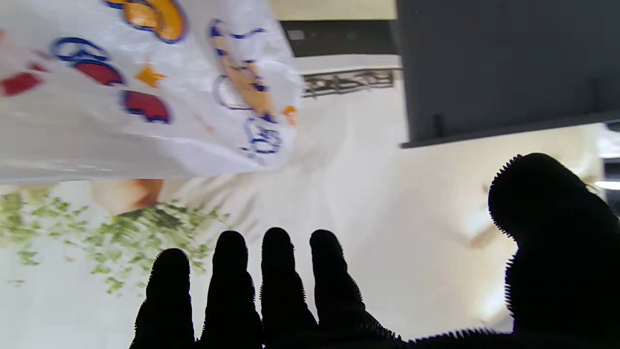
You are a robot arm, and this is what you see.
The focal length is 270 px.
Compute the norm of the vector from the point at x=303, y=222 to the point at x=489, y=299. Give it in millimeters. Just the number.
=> 478
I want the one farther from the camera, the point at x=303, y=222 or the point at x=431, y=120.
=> point at x=303, y=222
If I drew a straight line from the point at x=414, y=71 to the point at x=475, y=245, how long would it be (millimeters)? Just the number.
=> 525
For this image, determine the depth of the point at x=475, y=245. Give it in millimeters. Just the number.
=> 587
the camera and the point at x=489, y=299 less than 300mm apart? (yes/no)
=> no
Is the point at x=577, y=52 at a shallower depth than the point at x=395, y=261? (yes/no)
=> yes
